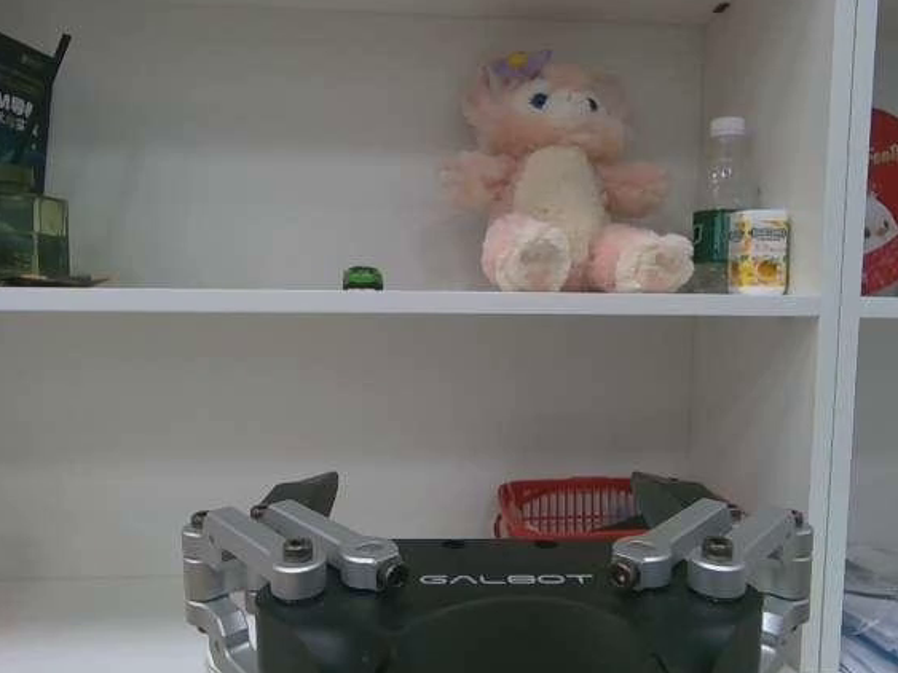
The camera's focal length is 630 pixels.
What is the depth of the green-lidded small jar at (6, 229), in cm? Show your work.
Actual span ≈ 10.6 cm
Edge pixels: (3, 162), (9, 274)
Span in the image = sqrt((9 - 3)^2 + (274 - 162)^2) = 112 px
Distance from the camera = focal length * actual span / span in the image = 630 * 10.6 / 112 = 59.6 cm
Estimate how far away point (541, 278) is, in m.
0.56
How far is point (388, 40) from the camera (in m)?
0.73
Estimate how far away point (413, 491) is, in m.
0.77
